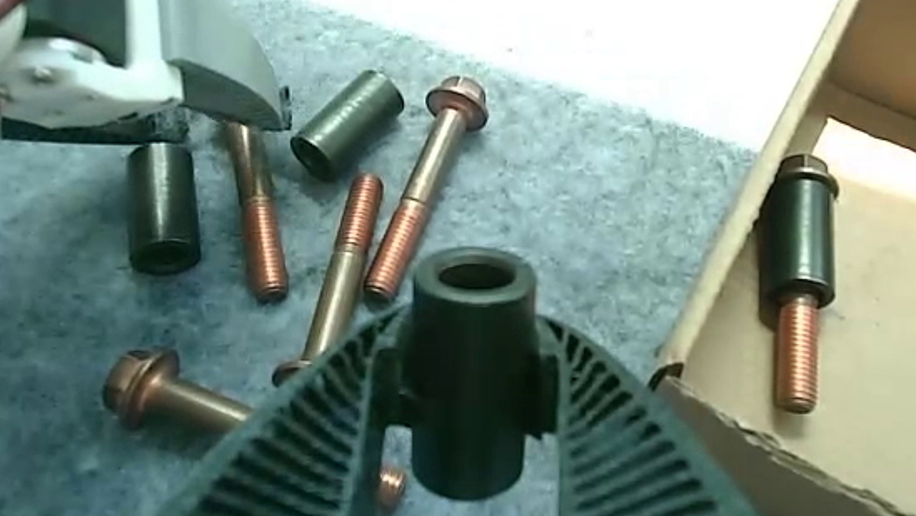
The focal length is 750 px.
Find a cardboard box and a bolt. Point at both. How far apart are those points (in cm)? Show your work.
Cardboard box: pixel (901, 478), depth ≈ 18.9 cm
Bolt: pixel (456, 102), depth ≈ 23.4 cm
Offset across the image ≈ 15.2 cm
Depth offset = 23.4 - 18.9 = 4.5 cm
Distance = √(offset across the image² + depth offset²) = √(15.2² + 4.5²) = 15.9 cm
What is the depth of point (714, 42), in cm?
27.5
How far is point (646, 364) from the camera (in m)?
0.202
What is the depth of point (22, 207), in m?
0.218
